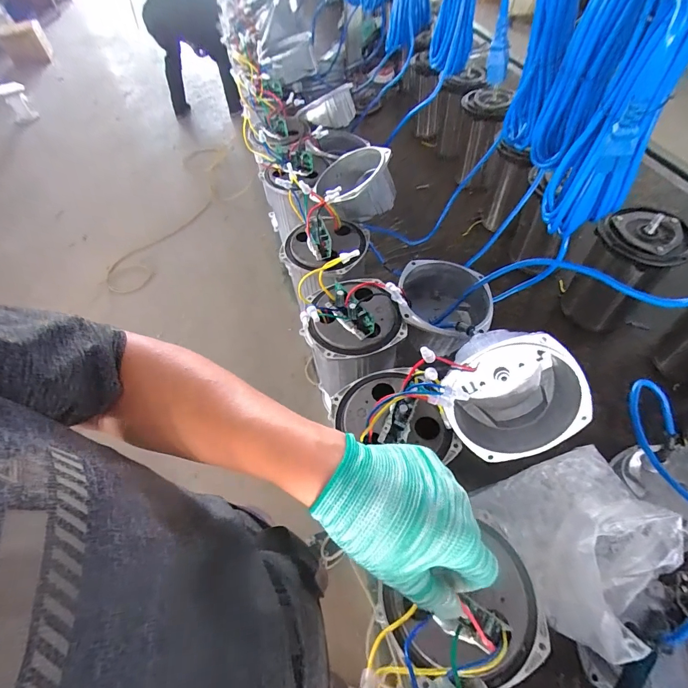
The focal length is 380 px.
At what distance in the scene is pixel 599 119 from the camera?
421 mm

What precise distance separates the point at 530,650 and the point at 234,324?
2.003 meters

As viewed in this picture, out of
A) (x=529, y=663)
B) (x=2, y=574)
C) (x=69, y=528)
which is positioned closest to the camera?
(x=2, y=574)

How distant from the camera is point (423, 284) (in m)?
0.603

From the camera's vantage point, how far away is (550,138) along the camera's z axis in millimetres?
538

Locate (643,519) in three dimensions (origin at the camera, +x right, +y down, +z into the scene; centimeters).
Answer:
(35.0, 20.5, 44.2)

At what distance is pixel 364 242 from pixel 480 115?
555mm

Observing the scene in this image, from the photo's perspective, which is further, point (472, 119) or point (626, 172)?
point (472, 119)

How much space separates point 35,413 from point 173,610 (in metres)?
0.155

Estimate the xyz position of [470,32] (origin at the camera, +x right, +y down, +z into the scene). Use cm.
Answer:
(23.5, -58.0, 70.3)

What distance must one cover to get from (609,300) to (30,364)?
0.874 m

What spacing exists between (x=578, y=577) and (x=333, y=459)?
1.261 feet

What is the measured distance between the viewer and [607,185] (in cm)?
44.9

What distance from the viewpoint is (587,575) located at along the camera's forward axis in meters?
0.433

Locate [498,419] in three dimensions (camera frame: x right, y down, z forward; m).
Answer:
(0.190, 0.092, 0.462)

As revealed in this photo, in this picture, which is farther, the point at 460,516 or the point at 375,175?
the point at 375,175

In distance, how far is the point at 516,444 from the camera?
16.56 inches

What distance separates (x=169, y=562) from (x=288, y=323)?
1790 millimetres

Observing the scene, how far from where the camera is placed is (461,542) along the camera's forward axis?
24.5 cm

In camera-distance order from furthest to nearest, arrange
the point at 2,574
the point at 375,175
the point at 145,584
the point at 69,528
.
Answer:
the point at 375,175 → the point at 145,584 → the point at 69,528 → the point at 2,574

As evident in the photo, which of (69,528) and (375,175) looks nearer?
(69,528)

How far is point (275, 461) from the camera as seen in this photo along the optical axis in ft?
0.857

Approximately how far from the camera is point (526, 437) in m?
0.427
